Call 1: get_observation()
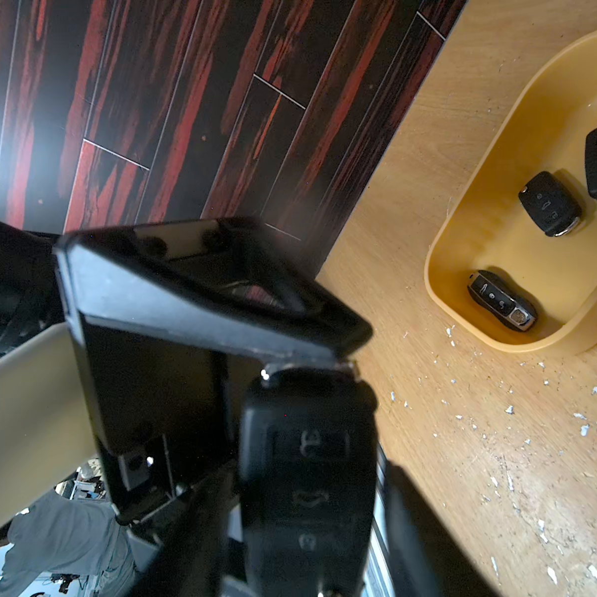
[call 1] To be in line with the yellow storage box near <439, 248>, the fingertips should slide 15.0 cm right.
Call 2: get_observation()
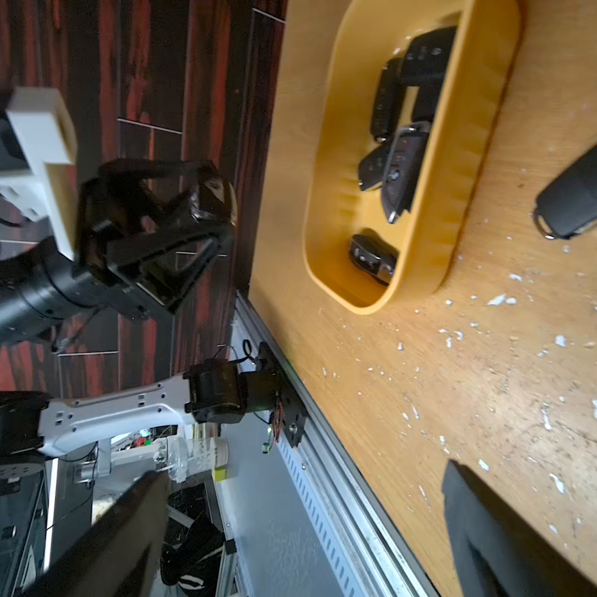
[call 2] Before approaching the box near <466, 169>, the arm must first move 12.0 cm right and 5.6 cm up.
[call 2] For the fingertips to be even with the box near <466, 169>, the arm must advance 19.1 cm.
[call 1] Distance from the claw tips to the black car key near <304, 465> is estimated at 1.6 cm.
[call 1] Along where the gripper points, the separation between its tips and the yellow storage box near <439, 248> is 28.2 cm.
